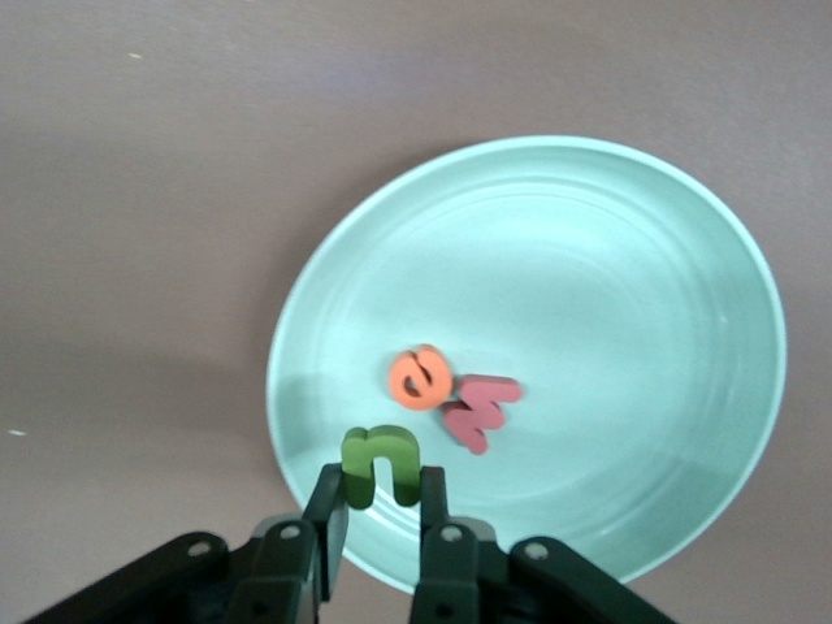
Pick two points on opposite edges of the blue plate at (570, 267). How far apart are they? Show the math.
Actual size ≈ 19.1 cm
Edge pixels: (295, 285), (779, 400)
Size in the image = √((779 - 295)² + (400 - 285)²) = 497 px
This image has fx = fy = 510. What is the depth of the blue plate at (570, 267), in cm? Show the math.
Distance = focal length × actual size / size in the image = 510 × 19.1 / 497 = 19.6 cm
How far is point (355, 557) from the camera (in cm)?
21.0
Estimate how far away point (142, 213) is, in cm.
18.9
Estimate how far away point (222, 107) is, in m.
0.18
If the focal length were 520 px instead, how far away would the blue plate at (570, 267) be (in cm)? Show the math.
Distance = focal length × actual size / size in the image = 520 × 19.1 / 497 = 20.0 cm
